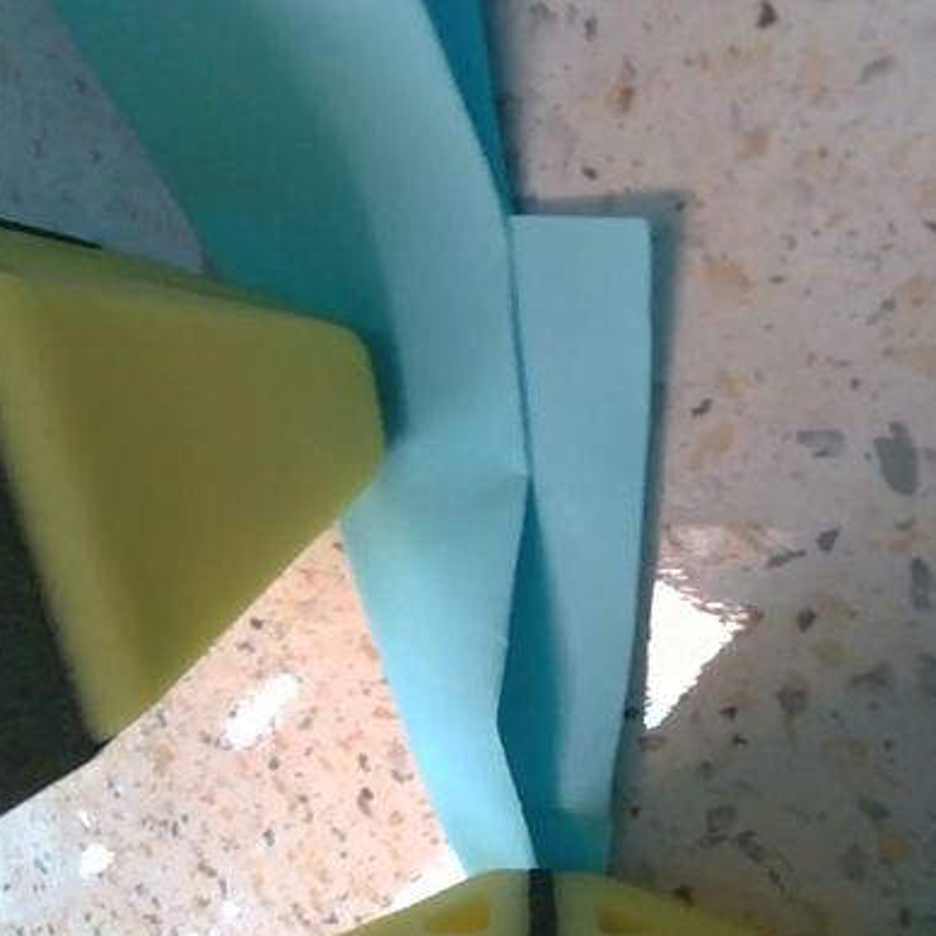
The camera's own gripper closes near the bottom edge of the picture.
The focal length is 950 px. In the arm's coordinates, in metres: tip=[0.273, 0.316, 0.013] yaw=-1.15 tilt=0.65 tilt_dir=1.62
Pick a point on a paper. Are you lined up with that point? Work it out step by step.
Paper: at (302, 114)
Where the gripper would land if it went straight down: (578, 890)
Error right in the picture ≈ -0.029 m
Error up in the picture ≈ 0.078 m
Picture right, in the arm's axes = (cos(yaw), sin(yaw)) = (cos(-1.15), sin(-1.15)) = (0.408, -0.913)
Picture up, in the arm's axes = (-sin(yaw), cos(yaw)) = (0.913, 0.408)
Move = error right × picture right + error up × picture up = -0.029 × (0.408, -0.913) + 0.078 × (0.913, 0.408) = (0.059, 0.058) m
New position = tip + move = (0.273, 0.316) + (0.059, 0.058) = (0.332, 0.374) m
Distance to move = √(0.059² + 0.058²) = 0.083 m
Lined up (within 0.02 m)? 0.083 ≥ 0.02, so no
